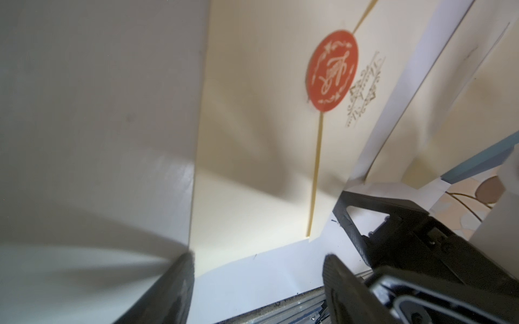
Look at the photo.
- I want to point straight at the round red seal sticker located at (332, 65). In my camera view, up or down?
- up
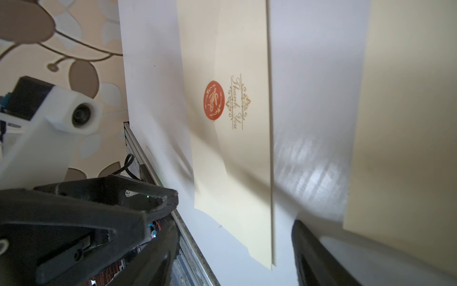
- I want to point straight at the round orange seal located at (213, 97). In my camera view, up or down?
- up
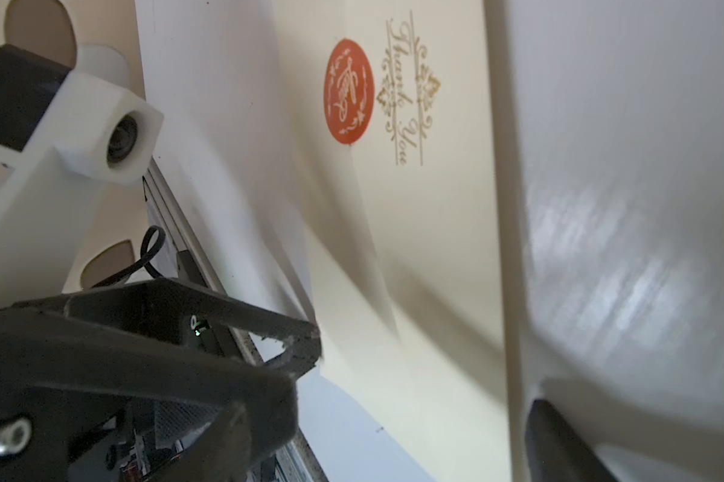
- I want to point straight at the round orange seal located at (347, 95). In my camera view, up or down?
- up
